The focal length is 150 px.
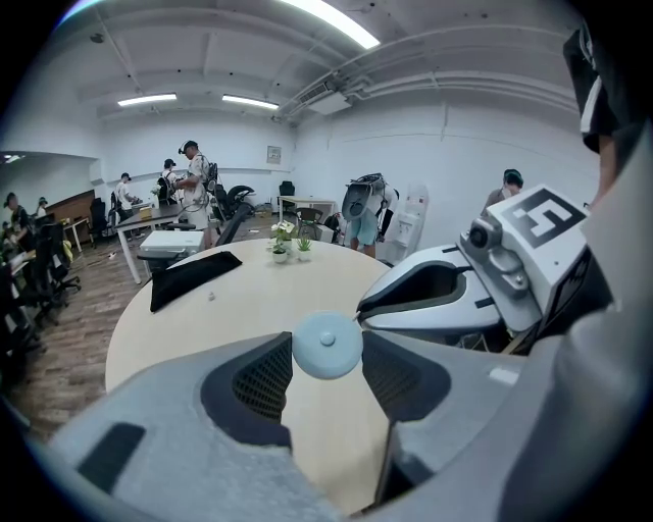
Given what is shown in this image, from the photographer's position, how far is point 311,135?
3791 millimetres

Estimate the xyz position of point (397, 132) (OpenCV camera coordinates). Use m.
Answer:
(1.213, -2.192, 2.135)

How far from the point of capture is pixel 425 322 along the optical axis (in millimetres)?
91

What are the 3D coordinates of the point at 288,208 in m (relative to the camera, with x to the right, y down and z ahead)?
(-1.099, -1.337, 4.086)

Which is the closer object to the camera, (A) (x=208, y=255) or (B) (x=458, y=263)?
(B) (x=458, y=263)

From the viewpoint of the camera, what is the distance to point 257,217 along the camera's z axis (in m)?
4.310

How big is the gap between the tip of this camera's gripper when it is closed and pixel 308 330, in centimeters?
2.5

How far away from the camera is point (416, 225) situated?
6.967 feet

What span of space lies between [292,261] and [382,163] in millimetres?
2805

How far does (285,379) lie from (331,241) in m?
2.957

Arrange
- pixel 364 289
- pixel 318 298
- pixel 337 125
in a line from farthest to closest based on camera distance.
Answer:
1. pixel 337 125
2. pixel 364 289
3. pixel 318 298

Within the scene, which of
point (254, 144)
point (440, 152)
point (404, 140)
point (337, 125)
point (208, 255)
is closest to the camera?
point (208, 255)

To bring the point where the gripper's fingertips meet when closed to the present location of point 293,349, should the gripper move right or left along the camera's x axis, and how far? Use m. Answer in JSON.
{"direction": "left", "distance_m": 0.035}

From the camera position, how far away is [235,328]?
1.022ft

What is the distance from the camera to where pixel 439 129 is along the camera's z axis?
163.4 centimetres

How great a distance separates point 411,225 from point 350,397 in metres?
2.395

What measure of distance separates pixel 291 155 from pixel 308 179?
1.381m

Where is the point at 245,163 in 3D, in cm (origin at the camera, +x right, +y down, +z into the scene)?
(-244.0, -275.8, 383.8)

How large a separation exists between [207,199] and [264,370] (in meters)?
2.466

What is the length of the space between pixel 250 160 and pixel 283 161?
1075 mm

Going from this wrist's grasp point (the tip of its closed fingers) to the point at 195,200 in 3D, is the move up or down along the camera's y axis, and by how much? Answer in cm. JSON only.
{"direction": "up", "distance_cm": 78.9}

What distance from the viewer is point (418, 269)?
0.128 metres

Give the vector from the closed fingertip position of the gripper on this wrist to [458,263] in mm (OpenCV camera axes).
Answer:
(106, -47, 2)

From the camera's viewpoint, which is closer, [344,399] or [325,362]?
[325,362]

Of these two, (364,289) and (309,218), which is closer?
(364,289)

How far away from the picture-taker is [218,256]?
54.3cm

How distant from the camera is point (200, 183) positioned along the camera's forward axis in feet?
5.044
